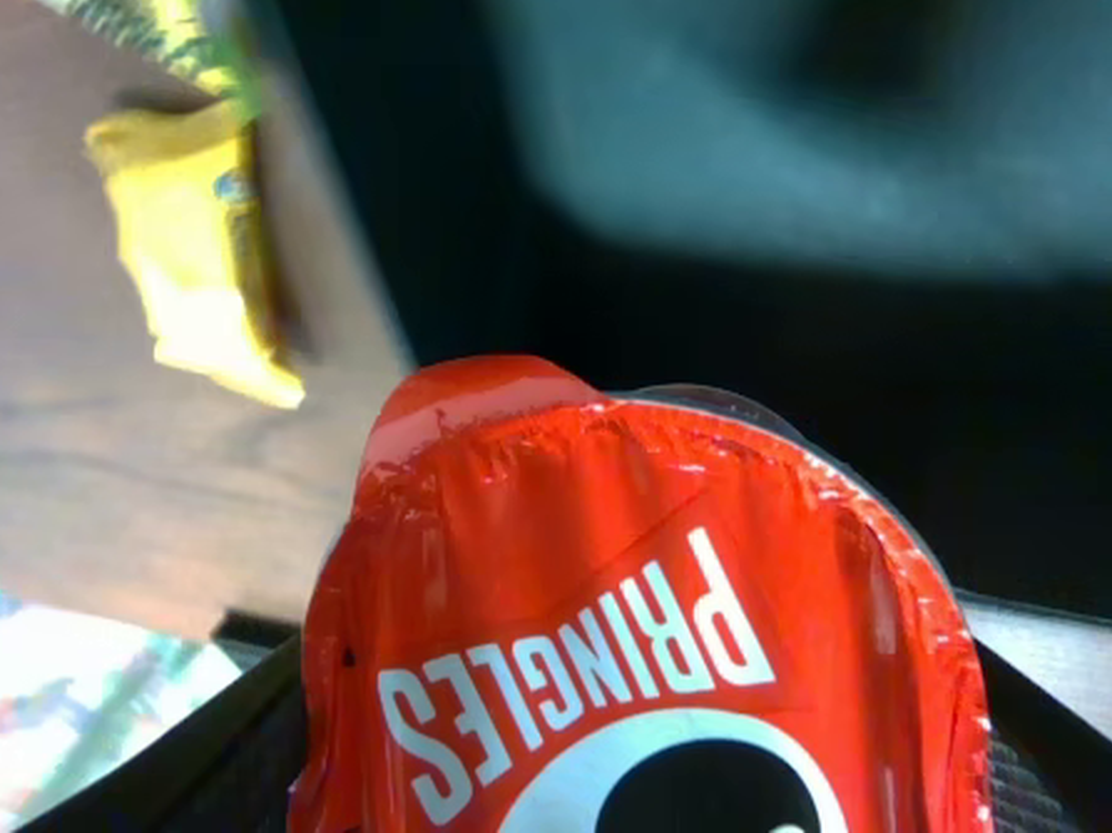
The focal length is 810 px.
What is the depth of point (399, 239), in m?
0.197
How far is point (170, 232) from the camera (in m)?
0.273
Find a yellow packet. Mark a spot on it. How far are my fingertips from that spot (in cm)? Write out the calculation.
Where the fingertips would meet: at (610, 678), depth ≈ 9.5 cm
Yellow packet: at (167, 157), depth ≈ 26.3 cm
Ahead = object depth - fingertip depth = 26.3 - 9.5 = 16.8 cm
Right of the fingertips ≈ -14.5 cm
Down from the fingertips ≈ -10.8 cm
Total distance = sqrt(ahead^2 + right^2 + down^2) = sqrt(16.8^2 + (-14.5)^2 + (-10.8)^2) = 24.7 cm
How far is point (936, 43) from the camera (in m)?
0.179
